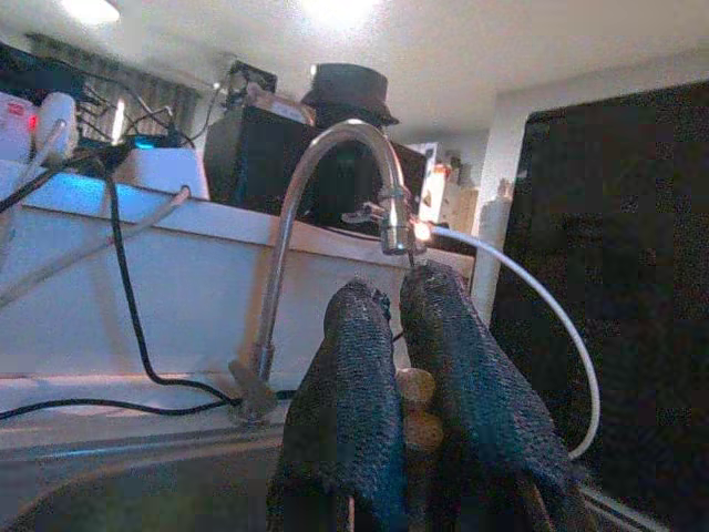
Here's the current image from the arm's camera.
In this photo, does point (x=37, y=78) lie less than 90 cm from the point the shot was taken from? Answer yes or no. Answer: yes
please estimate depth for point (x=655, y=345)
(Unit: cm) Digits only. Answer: 47.4
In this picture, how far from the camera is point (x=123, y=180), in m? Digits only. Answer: 0.438
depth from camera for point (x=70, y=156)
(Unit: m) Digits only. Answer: 0.424
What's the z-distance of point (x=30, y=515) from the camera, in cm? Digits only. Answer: 32.9
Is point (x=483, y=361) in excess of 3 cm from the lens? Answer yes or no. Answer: yes
